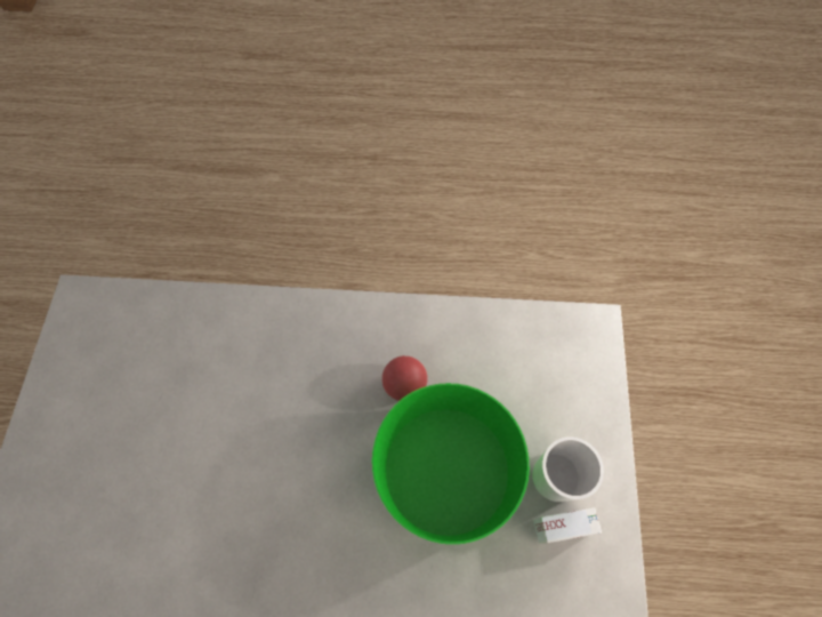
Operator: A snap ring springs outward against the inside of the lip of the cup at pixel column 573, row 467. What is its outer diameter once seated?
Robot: 6.2 centimetres
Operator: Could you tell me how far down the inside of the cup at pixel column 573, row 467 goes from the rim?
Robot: 8.2 centimetres
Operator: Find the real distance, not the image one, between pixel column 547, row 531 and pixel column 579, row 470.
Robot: 10.0 centimetres
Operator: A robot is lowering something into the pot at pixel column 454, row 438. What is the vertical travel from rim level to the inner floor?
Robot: 9.0 centimetres
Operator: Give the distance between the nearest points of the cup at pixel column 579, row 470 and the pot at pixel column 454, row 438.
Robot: 1.7 centimetres
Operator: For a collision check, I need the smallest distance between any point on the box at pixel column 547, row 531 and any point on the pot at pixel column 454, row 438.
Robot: 3.5 centimetres
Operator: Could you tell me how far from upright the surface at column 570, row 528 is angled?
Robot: 90 deg
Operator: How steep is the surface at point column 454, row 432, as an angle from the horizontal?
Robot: 0 deg
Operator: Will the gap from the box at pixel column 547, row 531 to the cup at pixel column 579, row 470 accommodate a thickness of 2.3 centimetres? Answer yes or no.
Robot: no
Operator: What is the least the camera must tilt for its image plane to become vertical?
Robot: 67 deg
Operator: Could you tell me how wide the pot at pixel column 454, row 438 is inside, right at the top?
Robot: 17.4 centimetres
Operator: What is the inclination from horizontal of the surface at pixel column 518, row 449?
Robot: 86 deg
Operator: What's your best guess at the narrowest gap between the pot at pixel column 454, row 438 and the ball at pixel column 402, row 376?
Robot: 1.1 centimetres
